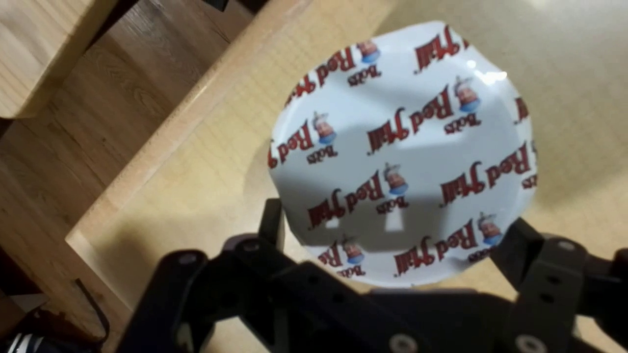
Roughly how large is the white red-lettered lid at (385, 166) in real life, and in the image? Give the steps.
Actual size ≈ 9.1 cm
Edges: (283, 204), (528, 114)
Size in the image = √((528 - 283)² + (204 - 114)²) = 261 px
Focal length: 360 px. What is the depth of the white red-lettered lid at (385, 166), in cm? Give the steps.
Depth = focal length · actual size / size in the image = 360 · 9.1 / 261 = 12.6 cm
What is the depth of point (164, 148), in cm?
24.6
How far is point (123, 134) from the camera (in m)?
1.132
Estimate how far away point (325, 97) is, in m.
0.128
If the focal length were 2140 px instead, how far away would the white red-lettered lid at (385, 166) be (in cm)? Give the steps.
Depth = focal length · actual size / size in the image = 2140 · 9.1 / 261 = 74.6 cm
